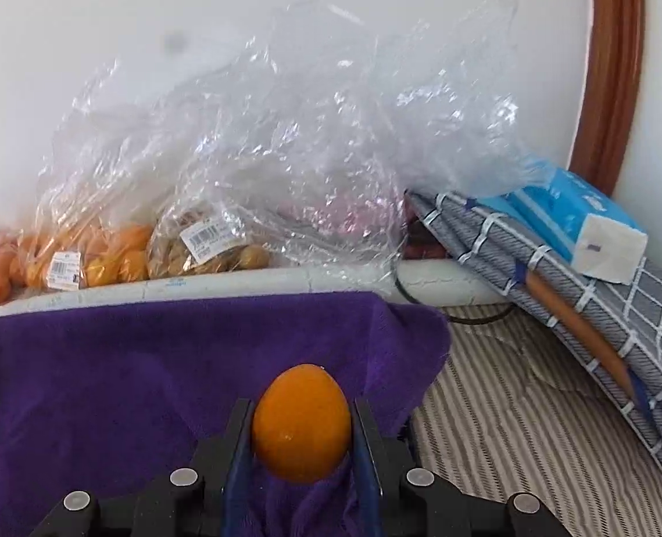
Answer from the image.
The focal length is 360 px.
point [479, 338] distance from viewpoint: 9.8 in
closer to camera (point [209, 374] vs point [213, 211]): point [209, 374]
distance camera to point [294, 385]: 4.2 in
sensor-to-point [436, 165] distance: 8.4 in
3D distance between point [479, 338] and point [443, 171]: 4.9 in
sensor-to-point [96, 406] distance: 7.3 in
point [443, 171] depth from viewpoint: 8.6 in
